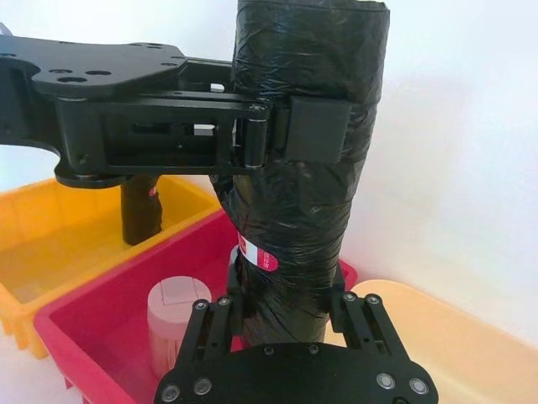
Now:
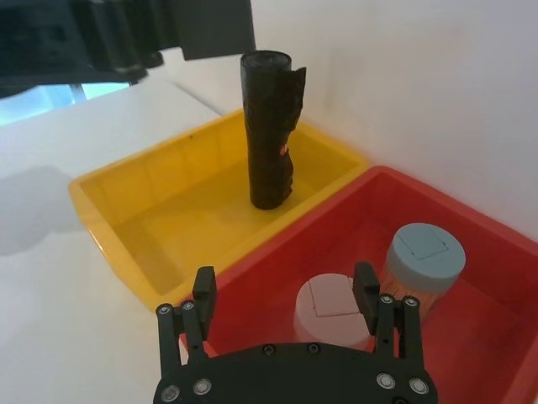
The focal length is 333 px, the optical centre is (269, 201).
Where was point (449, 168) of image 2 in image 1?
hidden
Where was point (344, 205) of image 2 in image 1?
[200, 234]
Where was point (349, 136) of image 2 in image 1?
[209, 185]
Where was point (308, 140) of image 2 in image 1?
[177, 186]
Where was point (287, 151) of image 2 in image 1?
[156, 193]
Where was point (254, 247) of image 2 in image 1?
[118, 263]
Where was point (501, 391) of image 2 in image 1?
hidden
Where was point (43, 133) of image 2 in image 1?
out of view
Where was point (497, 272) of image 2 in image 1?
hidden
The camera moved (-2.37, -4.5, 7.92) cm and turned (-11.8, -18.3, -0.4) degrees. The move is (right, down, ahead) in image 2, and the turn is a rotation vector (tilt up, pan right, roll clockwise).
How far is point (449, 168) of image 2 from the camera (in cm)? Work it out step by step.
Same point in image 1: hidden, so can't triangulate
Depth by eye ≈ 29.1 cm
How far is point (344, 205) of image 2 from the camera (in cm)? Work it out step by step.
Same point in image 1: (200, 234)
Lens distortion: small
Corrected for the turn = (200, 234) rotated by (11.8, 18.3, 0.4) degrees = (308, 165)
Disparity in y = 165 - 205 = -40 px
Pixels from centre = 165 - 201 = -36 px
Depth = (focal length × move down - pixels from centre × move ahead) / disparity = (333 × (-4.5) - (-36) × 7.92) / (-40) = (-1498.5 - (-285.12)) / (-40) = -1213.38 / (-40) = 30.3 cm
